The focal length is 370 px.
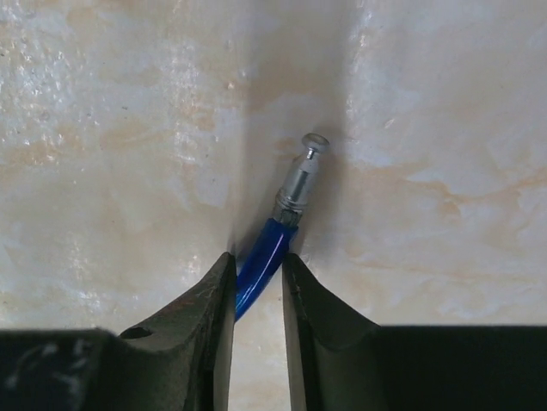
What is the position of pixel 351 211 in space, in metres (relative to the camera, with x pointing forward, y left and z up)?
(0.137, -0.029, -0.002)

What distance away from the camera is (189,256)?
0.498 feet

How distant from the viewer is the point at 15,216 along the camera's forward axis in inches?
5.68

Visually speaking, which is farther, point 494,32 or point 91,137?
point 91,137

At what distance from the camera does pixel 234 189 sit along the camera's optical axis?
5.27 inches

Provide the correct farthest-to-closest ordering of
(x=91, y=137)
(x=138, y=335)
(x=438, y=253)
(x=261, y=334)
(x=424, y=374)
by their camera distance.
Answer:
(x=261, y=334), (x=438, y=253), (x=91, y=137), (x=138, y=335), (x=424, y=374)

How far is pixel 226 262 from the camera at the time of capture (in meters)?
0.13

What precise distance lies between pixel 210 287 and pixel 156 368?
0.06m

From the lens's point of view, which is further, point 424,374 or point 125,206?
point 125,206

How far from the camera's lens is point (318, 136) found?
12.2cm

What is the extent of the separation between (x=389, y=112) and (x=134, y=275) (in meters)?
0.12

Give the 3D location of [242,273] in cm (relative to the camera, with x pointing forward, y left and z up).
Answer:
(14.9, 1.3, -2.7)

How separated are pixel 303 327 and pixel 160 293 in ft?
0.34

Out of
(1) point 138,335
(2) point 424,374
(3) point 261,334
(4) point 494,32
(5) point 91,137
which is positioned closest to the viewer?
(2) point 424,374

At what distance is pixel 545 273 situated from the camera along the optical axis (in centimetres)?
15.0

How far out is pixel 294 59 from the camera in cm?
10.9

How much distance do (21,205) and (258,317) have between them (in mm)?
108

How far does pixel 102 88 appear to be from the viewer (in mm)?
116

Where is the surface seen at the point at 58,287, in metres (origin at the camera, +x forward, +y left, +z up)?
(0.165, 0.096, -0.037)

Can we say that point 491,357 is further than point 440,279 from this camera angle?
No

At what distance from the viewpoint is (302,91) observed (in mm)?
114

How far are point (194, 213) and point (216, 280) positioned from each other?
40 mm

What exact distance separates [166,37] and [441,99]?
84 millimetres
